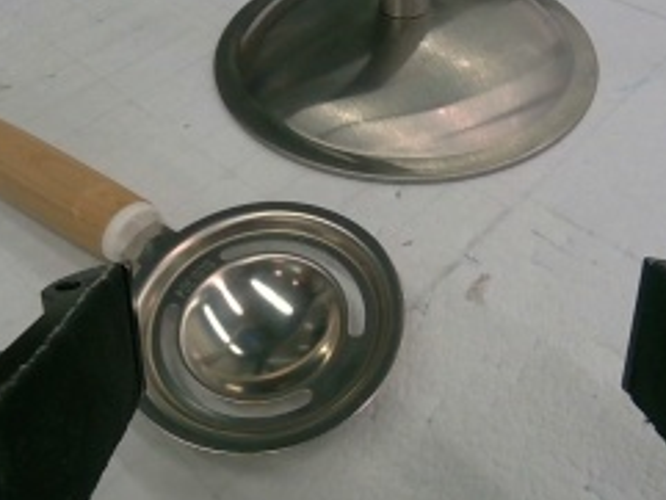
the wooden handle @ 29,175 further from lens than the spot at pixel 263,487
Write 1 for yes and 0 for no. 1
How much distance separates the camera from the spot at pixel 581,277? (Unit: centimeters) 16.5
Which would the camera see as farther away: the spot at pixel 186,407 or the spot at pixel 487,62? spot at pixel 487,62
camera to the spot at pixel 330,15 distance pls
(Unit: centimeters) 24.7
